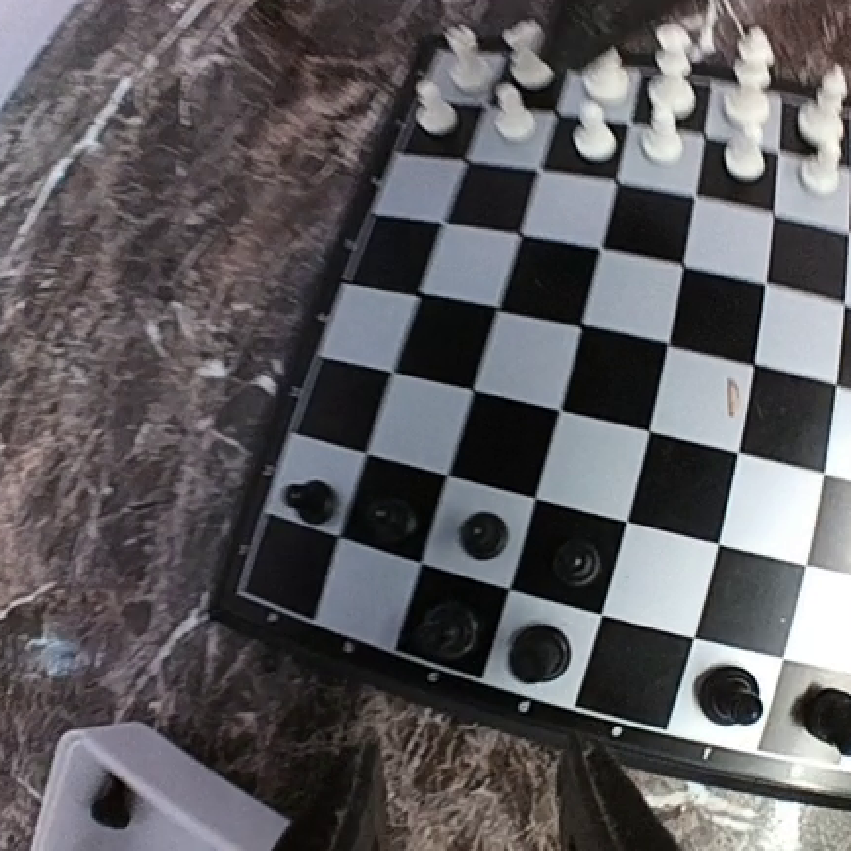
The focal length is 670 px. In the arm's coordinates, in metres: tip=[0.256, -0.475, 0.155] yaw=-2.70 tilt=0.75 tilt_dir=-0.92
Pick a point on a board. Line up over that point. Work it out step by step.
Board: pixel (683, 367)
Going straight down, the gripper lands at: (541, 691)
Error right in the image ≈ 0.054 m
Error up in the image ≈ 0.106 m
Image right, in the arm's axes = (cos(yaw), sin(yaw)) = (cos(-2.70), sin(-2.70)) = (-0.904, -0.427)
Image up, in the arm's axes = (-sin(yaw), cos(yaw)) = (0.427, -0.904)
Move = error right × image right + error up × image up = 0.054 × (-0.904, -0.427) + 0.106 × (0.427, -0.904) = (-0.004, -0.119) m
Goal = tip + move = (0.256, -0.475) + (-0.004, -0.119) = (0.252, -0.594) m
Distance to move = √((-0.004)² + (-0.119)²) = 0.119 m
Lined up before moving (within 0.02 m)? 0.119 ≥ 0.02, so no
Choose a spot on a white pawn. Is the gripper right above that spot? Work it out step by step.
White pawn: pixel (593, 136)
Going straight down, the gripper lands at: (541, 691)
Error right in the image ≈ 0.034 m
Error up in the image ≈ 0.205 m
Image right, in the arm's axes = (cos(yaw), sin(yaw)) = (cos(-2.70), sin(-2.70)) = (-0.904, -0.427)
Image up, in the arm's axes = (-sin(yaw), cos(yaw)) = (0.427, -0.904)
Move = error right × image right + error up × image up = 0.034 × (-0.904, -0.427) + 0.205 × (0.427, -0.904) = (0.057, -0.200) m
Goal = tip + move = (0.256, -0.475) + (0.057, -0.200) = (0.313, -0.675) m
Distance to move = √(0.057² + (-0.200)²) = 0.208 m
Lined up (within 0.02 m)? 0.208 ≥ 0.02, so no
